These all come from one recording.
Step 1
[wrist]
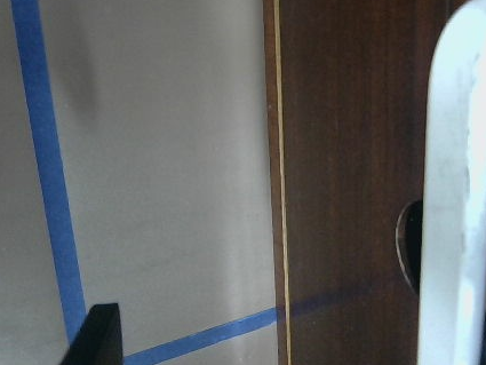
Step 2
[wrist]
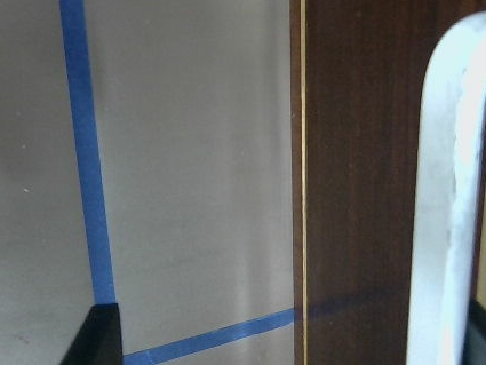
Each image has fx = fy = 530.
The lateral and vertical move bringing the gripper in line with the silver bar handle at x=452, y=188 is 1 inch to the right and 2 inches up.
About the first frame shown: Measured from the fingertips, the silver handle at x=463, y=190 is 3 inches away.
